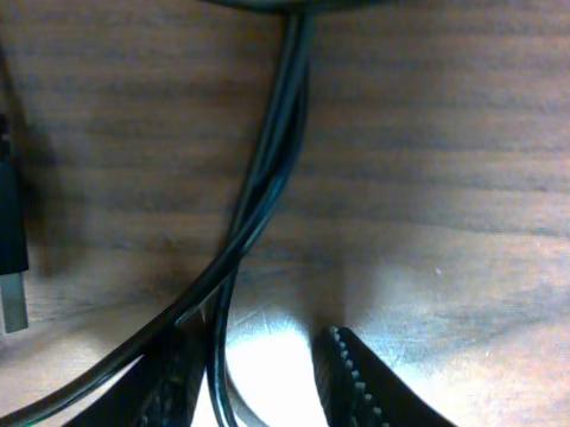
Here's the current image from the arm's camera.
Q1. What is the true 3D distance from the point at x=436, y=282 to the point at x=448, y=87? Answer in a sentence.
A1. The direct distance between the point at x=436, y=282 and the point at x=448, y=87 works out to 44 millimetres.

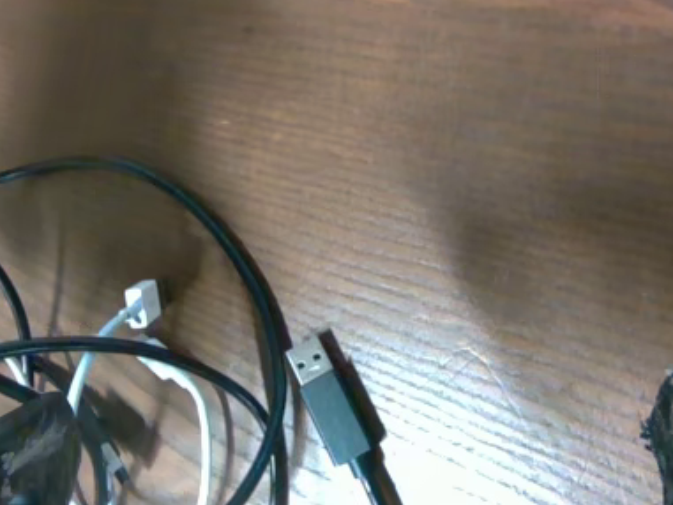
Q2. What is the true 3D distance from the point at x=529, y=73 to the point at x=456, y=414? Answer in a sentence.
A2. The direct distance between the point at x=529, y=73 and the point at x=456, y=414 works out to 104 millimetres.

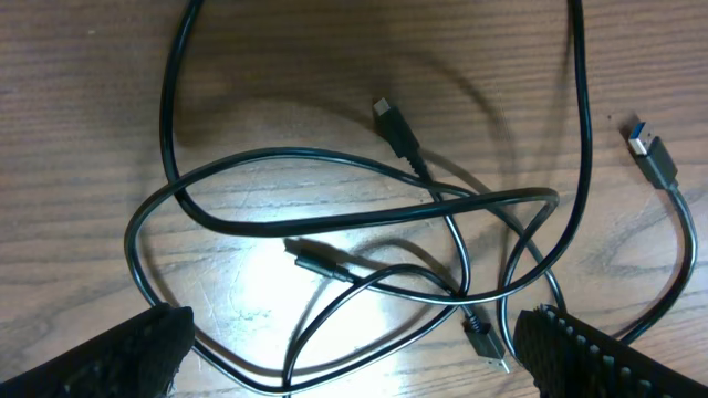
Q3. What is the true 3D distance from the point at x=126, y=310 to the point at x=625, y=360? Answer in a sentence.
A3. The direct distance between the point at x=126, y=310 and the point at x=625, y=360 works out to 183 millimetres.

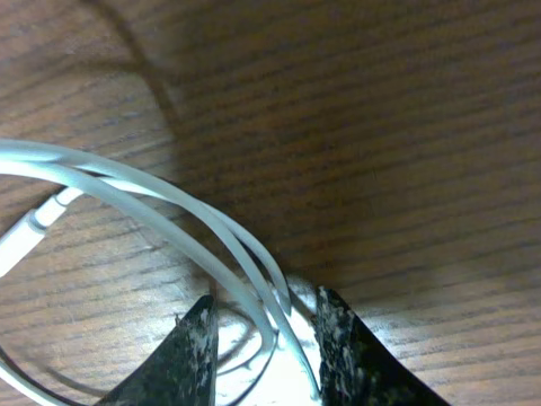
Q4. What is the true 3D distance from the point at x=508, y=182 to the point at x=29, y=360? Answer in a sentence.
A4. The direct distance between the point at x=508, y=182 and the point at x=29, y=360 works out to 142 millimetres.

